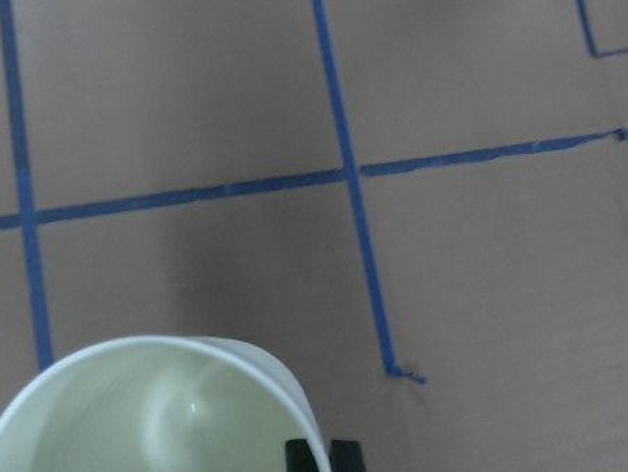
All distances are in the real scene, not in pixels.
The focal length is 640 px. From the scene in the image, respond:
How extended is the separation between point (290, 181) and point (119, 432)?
32.2cm

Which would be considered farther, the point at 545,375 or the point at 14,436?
the point at 545,375

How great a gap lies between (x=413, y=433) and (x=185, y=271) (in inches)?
8.11

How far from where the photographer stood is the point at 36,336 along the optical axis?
1.384 ft

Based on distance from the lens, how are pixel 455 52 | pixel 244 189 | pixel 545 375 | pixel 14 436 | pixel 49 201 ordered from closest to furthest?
pixel 14 436 → pixel 49 201 → pixel 244 189 → pixel 545 375 → pixel 455 52

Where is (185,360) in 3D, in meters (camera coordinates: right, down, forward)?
(-0.040, 0.038, 0.197)

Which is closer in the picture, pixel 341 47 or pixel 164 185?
pixel 164 185

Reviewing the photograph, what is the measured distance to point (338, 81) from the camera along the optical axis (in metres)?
0.52

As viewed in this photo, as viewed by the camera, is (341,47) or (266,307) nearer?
(266,307)

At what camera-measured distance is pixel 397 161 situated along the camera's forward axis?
0.52m

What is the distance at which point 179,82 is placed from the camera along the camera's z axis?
1.591 feet

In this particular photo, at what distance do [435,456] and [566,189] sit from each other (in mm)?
248

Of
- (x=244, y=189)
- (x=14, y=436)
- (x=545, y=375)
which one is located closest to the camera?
(x=14, y=436)

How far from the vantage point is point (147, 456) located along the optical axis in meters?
0.20

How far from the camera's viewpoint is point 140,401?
0.20 meters

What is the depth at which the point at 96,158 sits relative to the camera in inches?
17.99

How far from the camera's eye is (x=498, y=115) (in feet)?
1.81

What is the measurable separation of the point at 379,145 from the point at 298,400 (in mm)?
379

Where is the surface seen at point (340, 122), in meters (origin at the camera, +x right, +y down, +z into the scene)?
(0.021, -0.090, 0.513)

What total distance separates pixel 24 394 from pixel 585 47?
578 mm

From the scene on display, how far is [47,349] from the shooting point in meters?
0.42

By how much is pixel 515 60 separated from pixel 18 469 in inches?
20.73

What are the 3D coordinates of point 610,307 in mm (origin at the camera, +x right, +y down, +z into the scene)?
(244, 59, 542)
